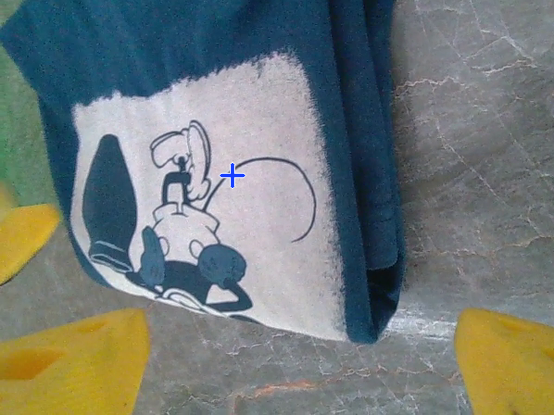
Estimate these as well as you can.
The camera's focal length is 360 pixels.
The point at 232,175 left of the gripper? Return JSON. {"value": true}
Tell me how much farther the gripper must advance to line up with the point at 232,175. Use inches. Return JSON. {"value_in": 2.5}
